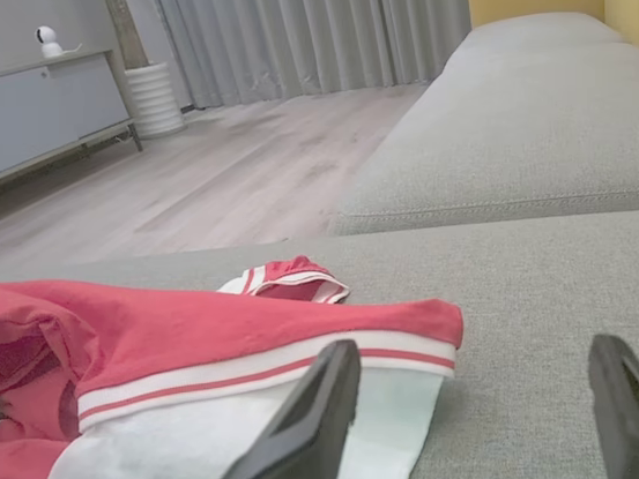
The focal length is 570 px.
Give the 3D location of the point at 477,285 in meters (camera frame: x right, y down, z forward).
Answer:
(0.096, 0.027, 0.340)

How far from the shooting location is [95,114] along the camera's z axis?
3.03 meters

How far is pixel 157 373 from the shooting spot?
27.0 centimetres

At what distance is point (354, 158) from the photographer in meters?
2.29

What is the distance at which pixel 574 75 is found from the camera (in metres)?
1.01

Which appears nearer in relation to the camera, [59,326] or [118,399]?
[118,399]

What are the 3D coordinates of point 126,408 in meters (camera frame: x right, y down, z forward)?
(-0.079, 0.071, 0.257)

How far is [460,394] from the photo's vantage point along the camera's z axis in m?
0.25

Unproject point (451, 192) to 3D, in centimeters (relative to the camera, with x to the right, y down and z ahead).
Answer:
(14.8, -5.5, 64.3)

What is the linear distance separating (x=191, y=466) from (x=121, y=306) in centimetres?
10.3

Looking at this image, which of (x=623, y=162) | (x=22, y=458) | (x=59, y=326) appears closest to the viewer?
(x=22, y=458)

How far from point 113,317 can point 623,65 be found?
107.0cm

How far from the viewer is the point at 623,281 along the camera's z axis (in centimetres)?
30.5

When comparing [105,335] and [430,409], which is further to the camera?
[105,335]

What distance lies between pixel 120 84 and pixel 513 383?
10.694 feet

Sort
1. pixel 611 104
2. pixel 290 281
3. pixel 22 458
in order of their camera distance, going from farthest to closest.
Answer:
pixel 611 104 > pixel 290 281 > pixel 22 458

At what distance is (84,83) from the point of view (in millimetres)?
2981

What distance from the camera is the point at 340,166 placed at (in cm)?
223.0

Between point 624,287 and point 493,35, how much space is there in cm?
194.3

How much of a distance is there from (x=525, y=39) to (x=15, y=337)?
172.0 centimetres

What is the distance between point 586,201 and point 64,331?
499 millimetres

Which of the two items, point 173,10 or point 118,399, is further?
point 173,10

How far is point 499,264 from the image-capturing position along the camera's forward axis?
0.36 metres
